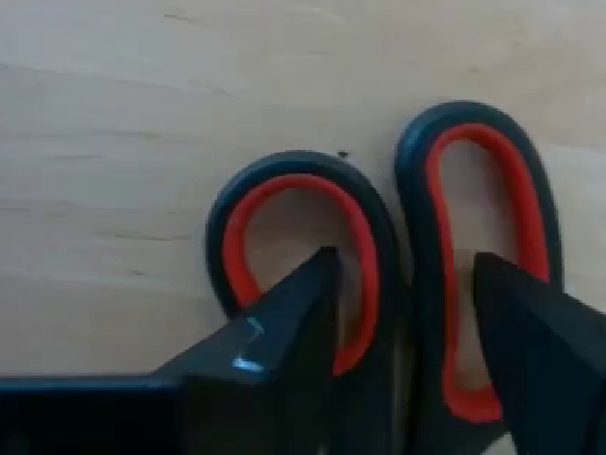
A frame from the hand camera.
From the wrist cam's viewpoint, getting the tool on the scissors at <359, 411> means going down.
